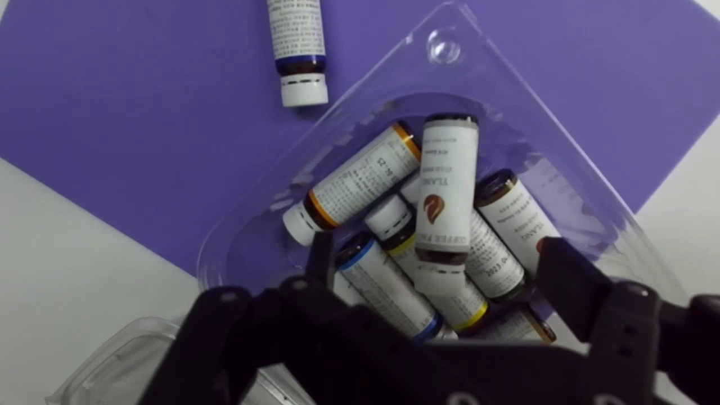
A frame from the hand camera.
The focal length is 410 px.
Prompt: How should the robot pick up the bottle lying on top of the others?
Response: Grip it gently across its sides and lift it straight up so the bottles beneath don't get knocked about.

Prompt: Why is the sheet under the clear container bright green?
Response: It isn't green; it's purple.

Prompt: Which of the spot at column 572, row 322 or the spot at column 487, row 306 is the shorter distance from the camera? Format: JSON
Response: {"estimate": "spot at column 572, row 322"}

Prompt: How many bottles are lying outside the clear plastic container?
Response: One bottle is lying outside the container.

Prompt: Which one is more in the foreground, the spot at column 494, row 184 or the spot at column 120, row 337? Format: JSON
Response: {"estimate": "spot at column 494, row 184"}

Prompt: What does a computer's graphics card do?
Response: It processes and produces the images that are shown on the screen.

Prompt: Verify: the plastic box at column 506, row 117 has smaller depth from the camera than the spot at column 382, row 323. Format: JSON
Response: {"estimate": false}

